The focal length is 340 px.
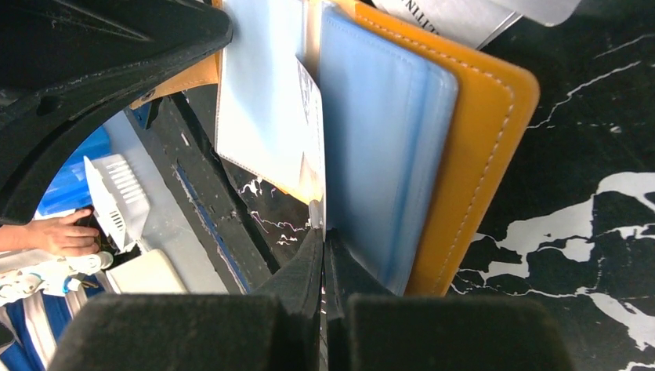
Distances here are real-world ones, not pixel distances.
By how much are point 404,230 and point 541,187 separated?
0.042 meters

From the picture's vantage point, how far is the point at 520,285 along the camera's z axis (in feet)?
0.374

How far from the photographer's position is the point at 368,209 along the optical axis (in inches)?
4.94

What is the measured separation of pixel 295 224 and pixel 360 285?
12.5 cm

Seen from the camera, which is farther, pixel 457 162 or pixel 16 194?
pixel 16 194

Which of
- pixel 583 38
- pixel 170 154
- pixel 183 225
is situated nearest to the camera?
pixel 583 38

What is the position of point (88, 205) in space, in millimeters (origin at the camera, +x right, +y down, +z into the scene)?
(-448, 37, 631)

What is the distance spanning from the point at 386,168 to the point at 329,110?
0.109 feet

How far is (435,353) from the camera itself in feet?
0.098

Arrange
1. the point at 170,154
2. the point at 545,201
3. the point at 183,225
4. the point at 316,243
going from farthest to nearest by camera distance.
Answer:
the point at 183,225, the point at 170,154, the point at 316,243, the point at 545,201

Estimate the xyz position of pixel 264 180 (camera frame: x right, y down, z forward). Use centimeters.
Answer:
(-3.9, -0.3, 21.1)

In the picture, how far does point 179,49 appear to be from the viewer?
0.141 meters

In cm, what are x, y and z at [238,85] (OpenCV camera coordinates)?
(-4.5, -5.1, 17.4)

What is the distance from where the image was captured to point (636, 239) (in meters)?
0.085

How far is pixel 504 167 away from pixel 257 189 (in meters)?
0.162

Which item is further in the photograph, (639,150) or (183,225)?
(183,225)

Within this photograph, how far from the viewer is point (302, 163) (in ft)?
0.551

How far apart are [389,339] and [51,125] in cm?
14.2

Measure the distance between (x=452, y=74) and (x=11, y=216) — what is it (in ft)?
0.525

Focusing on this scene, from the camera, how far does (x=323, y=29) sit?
4.69 inches

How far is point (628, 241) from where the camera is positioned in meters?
0.086

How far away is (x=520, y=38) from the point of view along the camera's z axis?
0.280 ft

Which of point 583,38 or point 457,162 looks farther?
point 457,162
